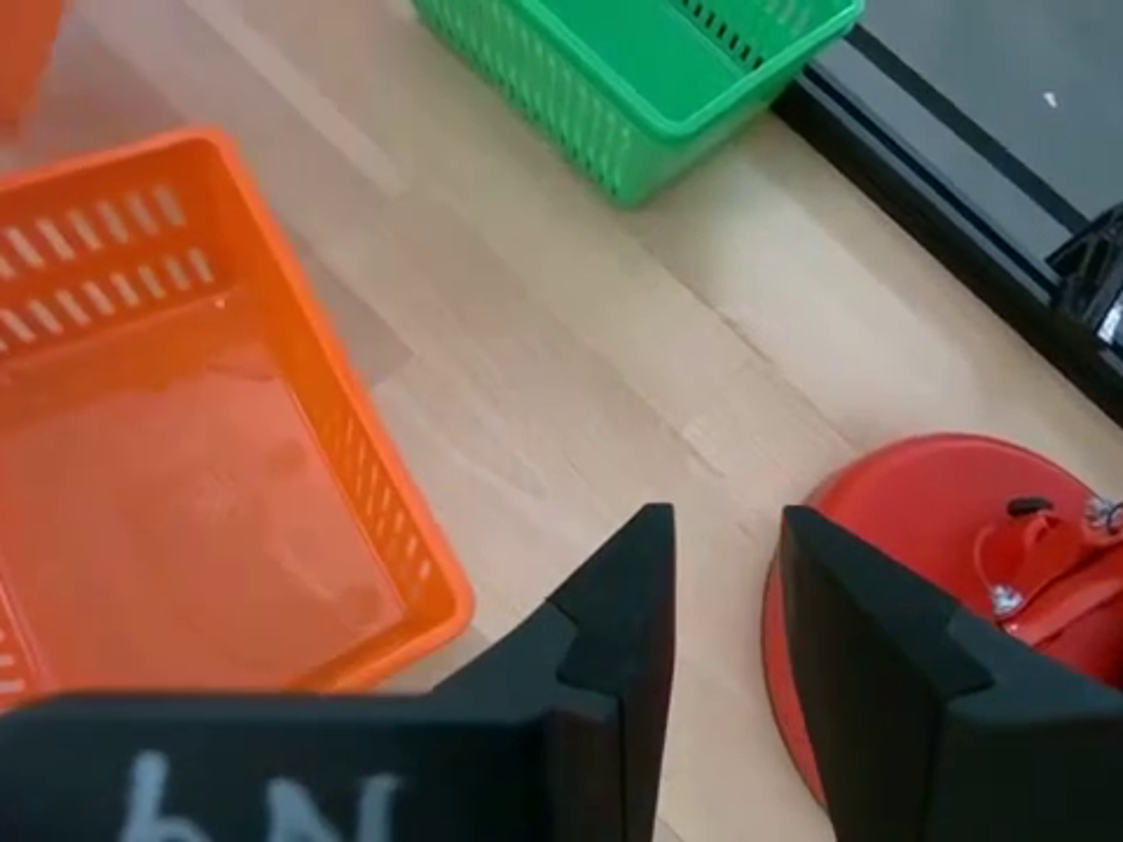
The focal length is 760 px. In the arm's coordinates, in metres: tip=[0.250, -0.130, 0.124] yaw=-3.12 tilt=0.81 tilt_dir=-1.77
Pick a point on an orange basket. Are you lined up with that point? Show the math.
Orange basket: at (174, 536)
Going straight down, the gripper lands at: (591, 662)
Gap right in the image ≈ -0.124 m
Gap up in the image ≈ 0.032 m
Image right, in the arm's axes = (cos(yaw), sin(yaw)) = (cos(-3.12), sin(-3.12)) = (-1.000, -0.022)
Image up, in the arm's axes = (-sin(yaw), cos(yaw)) = (0.022, -1.000)
Move = gap right × image right + gap up × image up = -0.124 × (-1.000, -0.022) + 0.032 × (0.022, -1.000) = (0.125, -0.029) m
Goal = tip + move = (0.250, -0.130) + (0.125, -0.029) = (0.375, -0.159) m
Length of the move = √(0.125² + (-0.029)²) = 0.128 m
Lined up (within 0.02 m)? 0.128 ≥ 0.02, so no
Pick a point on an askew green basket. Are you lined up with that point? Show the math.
Askew green basket: at (604, 71)
Going straight down, the gripper lands at: (591, 662)
Gap right in the image ≈ -0.012 m
Gap up in the image ≈ 0.172 m
Image right, in the arm's axes = (cos(yaw), sin(yaw)) = (cos(-3.12), sin(-3.12)) = (-1.000, -0.022)
Image up, in the arm's axes = (-sin(yaw), cos(yaw)) = (0.022, -1.000)
Move = gap right × image right + gap up × image up = -0.012 × (-1.000, -0.022) + 0.172 × (0.022, -1.000) = (0.016, -0.172) m
Goal = tip + move = (0.250, -0.130) + (0.016, -0.172) = (0.266, -0.302) m
Length of the move = √(0.016² + (-0.172)²) = 0.173 m
Lined up (within 0.02 m)? 0.173 ≥ 0.02, so no
